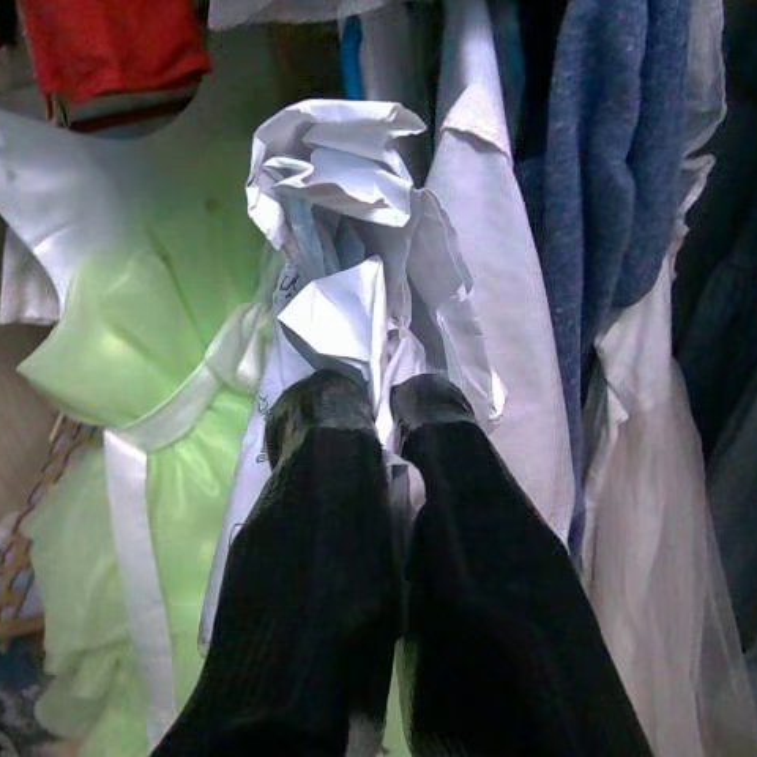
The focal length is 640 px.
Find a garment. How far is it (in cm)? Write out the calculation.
Position in the image: (96, 48)
Edge pixels: (32, 52), (204, 52)
Apparent span = 204 - 32 = 172 px
True span ~ 6.4 cm
Depth = focal length * true span / apparent span = 640 * 6.4 / 172 = 23.8 cm
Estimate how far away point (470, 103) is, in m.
0.219
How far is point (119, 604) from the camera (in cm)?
46.6
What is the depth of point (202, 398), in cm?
45.4
